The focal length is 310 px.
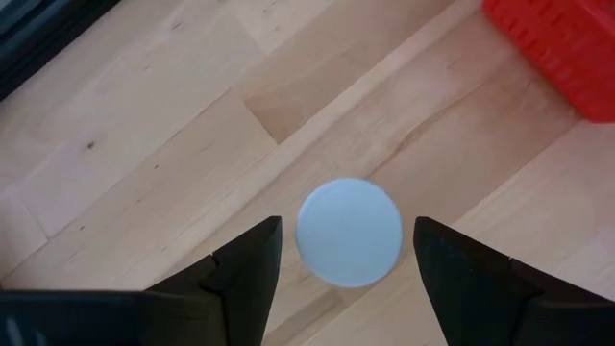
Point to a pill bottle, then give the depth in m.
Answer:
[348, 232], 0.098 m

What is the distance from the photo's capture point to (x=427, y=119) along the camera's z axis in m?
0.17

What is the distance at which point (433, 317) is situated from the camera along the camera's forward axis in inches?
6.21

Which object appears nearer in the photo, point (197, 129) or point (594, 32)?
point (594, 32)

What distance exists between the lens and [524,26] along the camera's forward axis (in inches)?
5.72

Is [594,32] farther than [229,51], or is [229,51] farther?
[229,51]

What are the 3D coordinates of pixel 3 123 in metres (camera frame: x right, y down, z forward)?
(-0.191, -0.033, 0.192)

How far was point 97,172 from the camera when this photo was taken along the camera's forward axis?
0.599ft

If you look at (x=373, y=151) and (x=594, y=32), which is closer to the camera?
(x=594, y=32)

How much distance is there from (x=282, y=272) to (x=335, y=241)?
7.9cm

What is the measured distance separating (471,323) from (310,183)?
11.0 cm

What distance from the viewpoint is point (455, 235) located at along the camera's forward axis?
0.09 metres

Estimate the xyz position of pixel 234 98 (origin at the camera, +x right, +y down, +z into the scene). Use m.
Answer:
(-0.044, -0.045, 0.180)

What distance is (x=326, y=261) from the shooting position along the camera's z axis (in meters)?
0.10

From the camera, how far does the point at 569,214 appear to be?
0.16 m

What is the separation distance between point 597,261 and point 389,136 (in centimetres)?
12.0

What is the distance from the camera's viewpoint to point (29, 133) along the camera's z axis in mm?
190

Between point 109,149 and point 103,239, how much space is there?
53 mm
